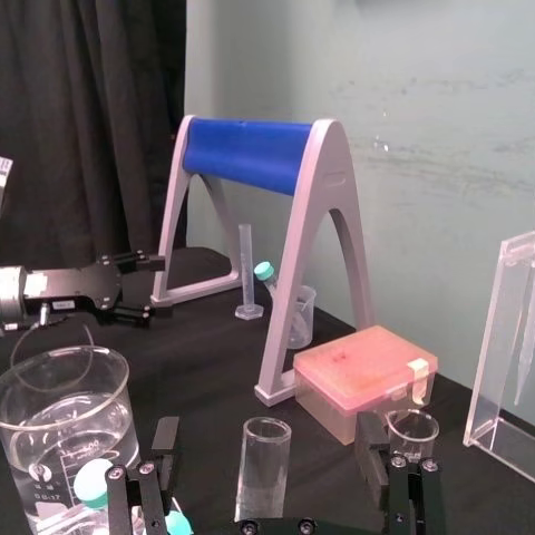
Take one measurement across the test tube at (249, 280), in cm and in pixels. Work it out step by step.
True size ~ 13.6 cm
Edges: (249, 224), (249, 319)
Apparent size = 319 - 224 = 95 px
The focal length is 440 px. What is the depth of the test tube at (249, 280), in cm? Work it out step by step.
Distance from the camera = focal length * true size / apparent size = 440 * 13.6 / 95 = 63.0 cm
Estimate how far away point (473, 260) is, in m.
0.70
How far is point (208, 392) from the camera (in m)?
0.47
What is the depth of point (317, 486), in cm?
35.6
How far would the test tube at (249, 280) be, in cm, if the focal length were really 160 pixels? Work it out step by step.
Distance from the camera = focal length * true size / apparent size = 160 * 13.6 / 95 = 22.9 cm
